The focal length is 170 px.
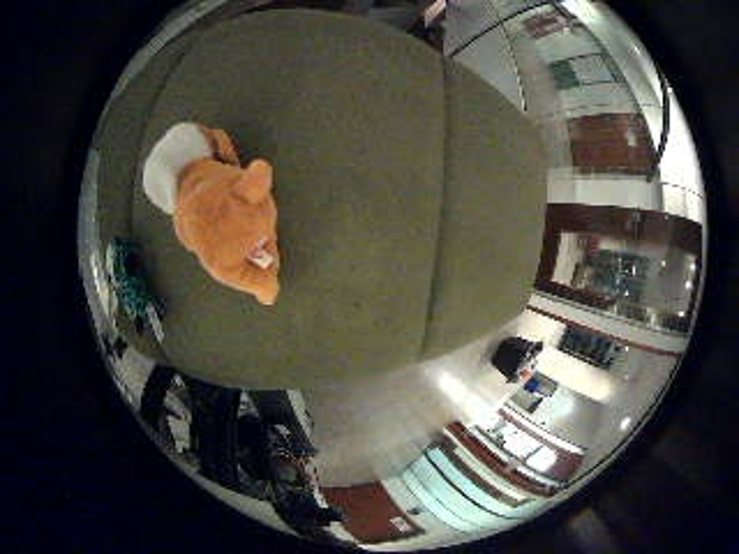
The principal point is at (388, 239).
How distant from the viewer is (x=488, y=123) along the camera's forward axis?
327 millimetres

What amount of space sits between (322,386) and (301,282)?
223 millimetres

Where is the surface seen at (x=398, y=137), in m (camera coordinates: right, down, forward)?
(0.011, -0.150, 0.239)

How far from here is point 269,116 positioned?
15.8 centimetres

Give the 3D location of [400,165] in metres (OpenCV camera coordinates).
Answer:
(0.014, -0.107, 0.248)

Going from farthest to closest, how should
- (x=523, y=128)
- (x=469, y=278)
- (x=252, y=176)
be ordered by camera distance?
(x=523, y=128), (x=469, y=278), (x=252, y=176)

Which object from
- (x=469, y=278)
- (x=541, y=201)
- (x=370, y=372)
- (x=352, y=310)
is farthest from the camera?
(x=541, y=201)

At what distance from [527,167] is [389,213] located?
0.507 metres

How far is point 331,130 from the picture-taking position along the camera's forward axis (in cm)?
19.7

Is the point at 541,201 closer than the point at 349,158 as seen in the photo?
No

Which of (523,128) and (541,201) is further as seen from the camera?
(541,201)

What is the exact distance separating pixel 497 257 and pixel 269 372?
544 mm

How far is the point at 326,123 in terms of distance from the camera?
19.3cm

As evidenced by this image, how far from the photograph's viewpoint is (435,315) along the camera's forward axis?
326mm

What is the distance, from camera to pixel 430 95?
25.3 cm

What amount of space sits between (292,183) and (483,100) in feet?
1.499

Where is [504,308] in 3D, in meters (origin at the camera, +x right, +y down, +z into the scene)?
(0.368, 0.233, 0.471)

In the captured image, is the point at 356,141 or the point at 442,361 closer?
the point at 356,141

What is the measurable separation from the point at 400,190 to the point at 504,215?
0.997ft

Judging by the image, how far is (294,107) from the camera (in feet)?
0.558

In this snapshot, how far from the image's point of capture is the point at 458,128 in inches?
11.33

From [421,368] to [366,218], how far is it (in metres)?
1.213

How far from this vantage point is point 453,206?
304 mm
